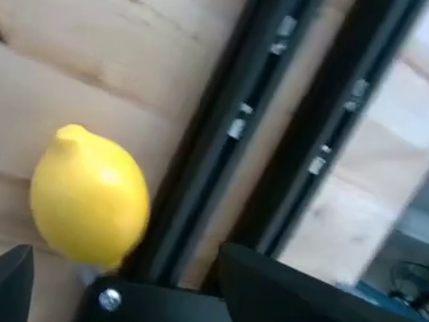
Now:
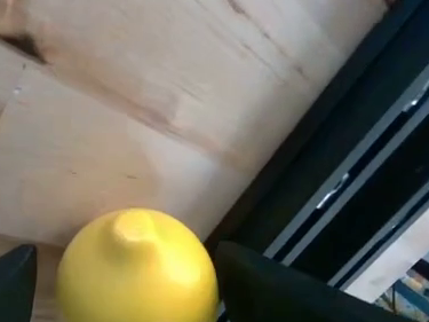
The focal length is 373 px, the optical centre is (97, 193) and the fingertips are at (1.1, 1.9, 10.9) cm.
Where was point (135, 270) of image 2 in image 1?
[69, 158]
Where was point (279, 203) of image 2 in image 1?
[204, 139]
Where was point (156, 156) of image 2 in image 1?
[99, 109]
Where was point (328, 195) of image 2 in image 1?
[235, 124]
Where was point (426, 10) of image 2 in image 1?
out of view
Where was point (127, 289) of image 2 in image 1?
[67, 170]
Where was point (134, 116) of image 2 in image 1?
[78, 78]
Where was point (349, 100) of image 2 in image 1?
[238, 55]
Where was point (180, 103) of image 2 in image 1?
[108, 68]
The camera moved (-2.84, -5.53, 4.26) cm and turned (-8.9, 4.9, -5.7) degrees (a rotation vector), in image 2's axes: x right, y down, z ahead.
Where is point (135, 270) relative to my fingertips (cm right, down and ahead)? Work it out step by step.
Same point in image 1: (69, 158)
Lens distortion: small
Without the rotation = (69, 158) rotated by (8.9, -4.9, 5.7) degrees = (42, 93)
Parallax in y = 93 - 270 = -177 px
Pixels from centre = 93 - 193 = -100 px
Depth = (focal length * move down - pixels from centre * move ahead) / parallax = (373 * (-5.53) - (-100) * 4.26) / (-177) = (-2062.69 - (-426)) / (-177) = -1636.69 / (-177) = 9.2 cm
Right of the camera = (x - centre x) * depth / focal length = (135 - 97) * 9.2 / 373 = 0.9 cm
Down from the camera = (y - centre y) * depth / focal length = (270 - 193) * 9.2 / 373 = 1.9 cm
From the fingertips = (right, down, depth) - fingertips = (0.9, 1.9, 9.2) - (1.1, 1.9, 10.9) = (-0.2, 0.0, -1.7) cm
Between the fingers? yes
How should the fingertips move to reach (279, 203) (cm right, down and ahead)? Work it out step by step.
Same point in image 1: (204, 139)
Lens distortion: small
Without the rotation = (204, 139) rotated by (8.9, -4.9, 5.7) degrees = (181, 90)
Parallax in y = 90 - 203 = -113 px
Pixels from centre = 90 - 193 = -103 px
Depth = (focal length * move down - pixels from centre * move ahead) / parallax = (373 * (-5.53) - (-103) * 4.26) / (-113) = (-2062.69 - (-438.78)) / (-113) = -1623.91 / (-113) = 14.4 cm
Right of the camera = (x - centre x) * depth / focal length = (279 - 97) * 14.4 / 373 = 7.0 cm
Down from the camera = (y - centre y) * depth / focal length = (203 - 193) * 14.4 / 373 = 0.4 cm
From the fingertips = (right, down, depth) - fingertips = (7.0, 0.4, 14.4) - (1.1, 1.9, 10.9) = (5.9, -1.5, 3.5) cm
Between the fingers? no
